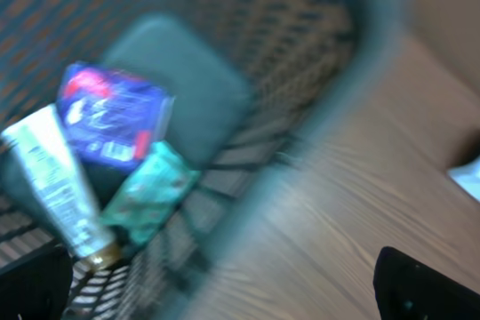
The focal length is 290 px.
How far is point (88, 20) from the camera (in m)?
0.353
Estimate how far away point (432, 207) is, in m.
0.522
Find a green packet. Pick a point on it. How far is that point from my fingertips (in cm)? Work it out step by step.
Where the fingertips would meet: pixel (215, 262), depth ~ 9.5 cm
Green packet: pixel (156, 186), depth ~ 39.1 cm
Ahead = object depth - fingertip depth = 39.1 - 9.5 = 29.6 cm
Right of the fingertips ~ -8.2 cm
Down from the fingertips ~ 0.1 cm
Straight-line distance = sqrt(ahead**2 + right**2 + down**2) = sqrt(29.6**2 + (-8.2)**2 + 0.1**2) = 30.7 cm
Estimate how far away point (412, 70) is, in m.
0.541
